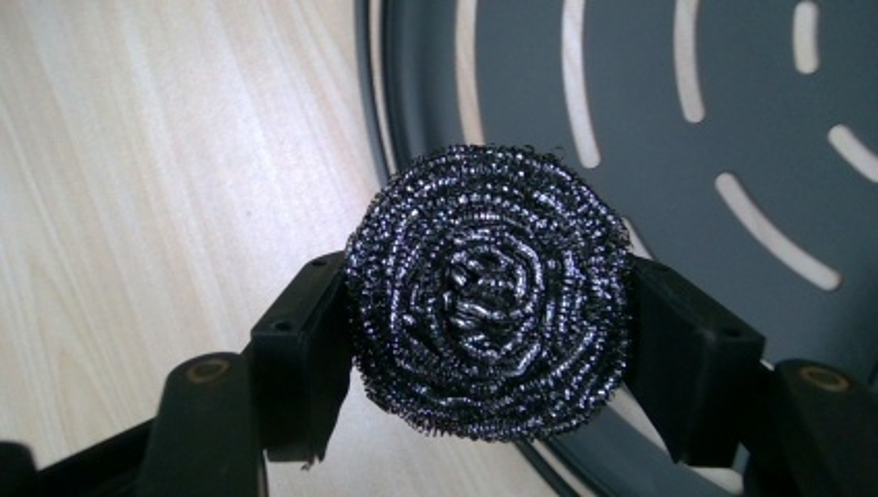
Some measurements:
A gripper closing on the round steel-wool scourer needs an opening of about 1.8 inches.
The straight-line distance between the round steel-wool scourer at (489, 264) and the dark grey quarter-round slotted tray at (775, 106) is 6.2 inches.
